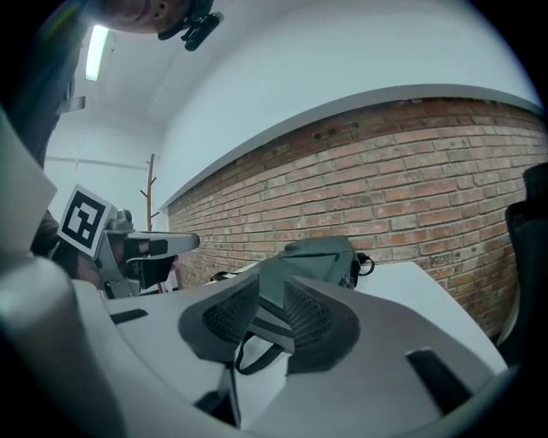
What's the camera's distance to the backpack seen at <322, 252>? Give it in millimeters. approx. 399 mm
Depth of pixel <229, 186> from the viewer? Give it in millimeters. approx. 921 mm
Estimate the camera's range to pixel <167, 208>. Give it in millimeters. approx. 1821 mm
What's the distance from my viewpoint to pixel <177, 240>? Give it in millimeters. approx. 156 mm
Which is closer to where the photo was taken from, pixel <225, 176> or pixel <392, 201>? pixel <392, 201>
